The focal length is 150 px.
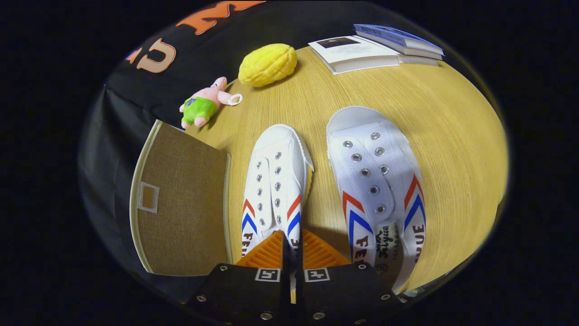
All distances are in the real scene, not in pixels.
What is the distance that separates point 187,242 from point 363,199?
0.763 ft

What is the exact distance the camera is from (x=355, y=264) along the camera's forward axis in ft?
0.219

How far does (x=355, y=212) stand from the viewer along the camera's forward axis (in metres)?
0.112

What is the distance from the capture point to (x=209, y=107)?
0.383m

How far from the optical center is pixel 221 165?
0.880ft

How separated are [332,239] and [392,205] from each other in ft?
0.302

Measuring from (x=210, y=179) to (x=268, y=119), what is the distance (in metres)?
0.174

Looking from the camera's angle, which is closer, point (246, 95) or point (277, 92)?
point (277, 92)

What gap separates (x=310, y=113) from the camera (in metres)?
0.234

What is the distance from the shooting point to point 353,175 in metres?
0.122

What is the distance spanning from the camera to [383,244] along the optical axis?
0.096m

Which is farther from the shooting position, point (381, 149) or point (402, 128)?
point (402, 128)

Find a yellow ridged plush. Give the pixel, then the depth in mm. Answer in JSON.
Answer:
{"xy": [267, 64], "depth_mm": 248}

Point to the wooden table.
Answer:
(453, 135)

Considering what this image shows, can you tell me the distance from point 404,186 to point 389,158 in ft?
0.106

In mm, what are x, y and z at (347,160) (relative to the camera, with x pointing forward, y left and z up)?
(129, -49, 9)

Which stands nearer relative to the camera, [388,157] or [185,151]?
[388,157]

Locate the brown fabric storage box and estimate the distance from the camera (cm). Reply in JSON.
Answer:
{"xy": [181, 203], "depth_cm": 16.4}

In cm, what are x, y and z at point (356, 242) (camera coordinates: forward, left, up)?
(10.1, -5.2, -6.9)

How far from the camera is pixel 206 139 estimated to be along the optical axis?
16.44 inches
